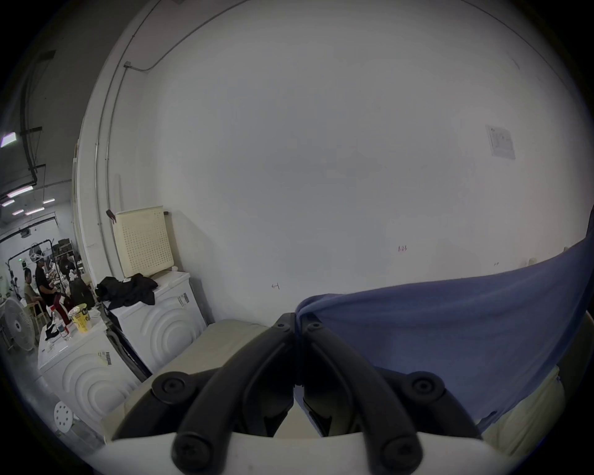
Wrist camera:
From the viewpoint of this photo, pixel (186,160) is 956 millimeters away.
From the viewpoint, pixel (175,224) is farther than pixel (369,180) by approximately 448 millimeters.
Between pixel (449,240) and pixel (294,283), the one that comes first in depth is pixel (449,240).
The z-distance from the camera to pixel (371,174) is 664 millimeters.
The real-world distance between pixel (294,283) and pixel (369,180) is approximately 621 millimeters.
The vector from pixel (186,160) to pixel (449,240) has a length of 1572 millimeters.
